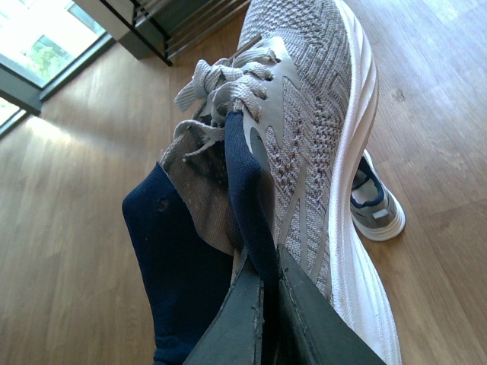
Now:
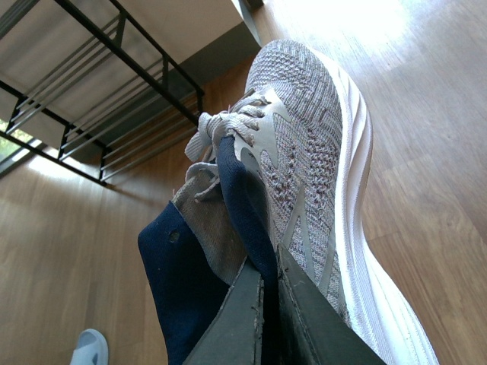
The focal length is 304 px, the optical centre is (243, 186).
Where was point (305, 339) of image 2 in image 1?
on the gripper
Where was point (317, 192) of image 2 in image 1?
[318, 171]
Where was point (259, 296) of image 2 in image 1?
on the gripper
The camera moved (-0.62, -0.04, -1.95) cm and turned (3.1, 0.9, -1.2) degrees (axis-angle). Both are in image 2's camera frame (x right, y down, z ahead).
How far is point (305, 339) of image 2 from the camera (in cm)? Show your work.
Same point in image 1: it moves with the camera, so can't triangulate
Depth ~ 6.1 cm
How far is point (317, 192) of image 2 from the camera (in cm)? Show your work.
Same point in image 1: (318, 171)
Lens distortion: small
With the camera's turn undone = (318, 171) rotated by (-3.1, -0.9, 1.2) degrees = (313, 189)
Shift in x = 313 - 317 = -4 px, too small to triangulate
Depth ~ 13.9 cm
